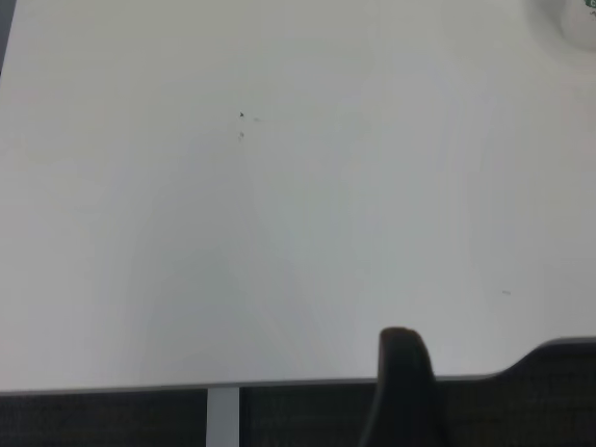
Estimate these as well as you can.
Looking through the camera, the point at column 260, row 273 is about 57 cm away.
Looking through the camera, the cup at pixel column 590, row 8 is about 59 cm away.
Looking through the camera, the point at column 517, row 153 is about 61 cm away.
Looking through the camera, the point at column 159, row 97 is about 66 cm away.
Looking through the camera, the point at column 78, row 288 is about 58 cm away.
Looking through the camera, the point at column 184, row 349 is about 55 cm away.
